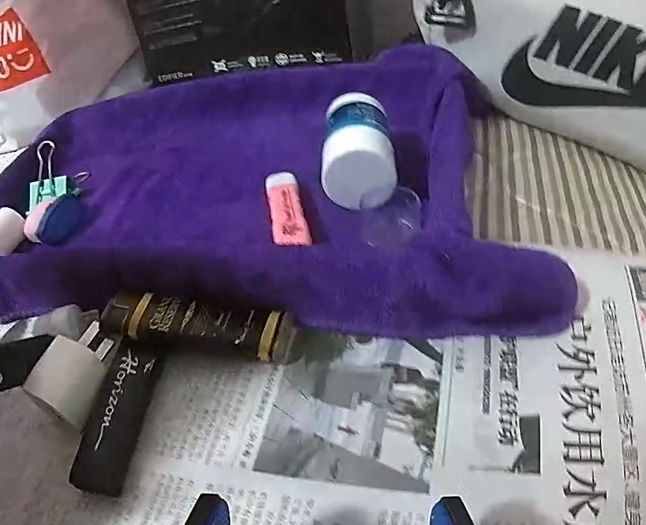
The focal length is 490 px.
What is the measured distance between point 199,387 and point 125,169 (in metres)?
0.21

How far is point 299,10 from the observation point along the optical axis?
390 mm

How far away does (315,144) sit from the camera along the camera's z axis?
0.996ft

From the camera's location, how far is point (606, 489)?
0.12 metres

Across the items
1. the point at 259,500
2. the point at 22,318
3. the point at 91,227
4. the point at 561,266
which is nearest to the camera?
the point at 259,500

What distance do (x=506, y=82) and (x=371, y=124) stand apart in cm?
11.3

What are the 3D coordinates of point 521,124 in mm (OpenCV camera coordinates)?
(135, -102, 312)

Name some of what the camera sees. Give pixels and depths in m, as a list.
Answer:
- towel (242, 218): 0.254 m
- newspaper (479, 478): 0.135 m

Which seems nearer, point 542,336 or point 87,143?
point 542,336

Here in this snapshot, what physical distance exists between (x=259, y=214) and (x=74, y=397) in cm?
13.2

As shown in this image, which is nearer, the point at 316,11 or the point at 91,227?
the point at 91,227

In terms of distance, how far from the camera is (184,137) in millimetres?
353

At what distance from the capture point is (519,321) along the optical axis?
0.560 ft

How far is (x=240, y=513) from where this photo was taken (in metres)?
0.14

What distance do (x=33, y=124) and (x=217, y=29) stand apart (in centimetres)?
21.5

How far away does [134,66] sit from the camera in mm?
459

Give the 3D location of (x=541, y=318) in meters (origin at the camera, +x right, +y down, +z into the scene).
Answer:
(0.082, 0.018, 0.170)

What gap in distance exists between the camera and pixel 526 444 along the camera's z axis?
0.14 meters
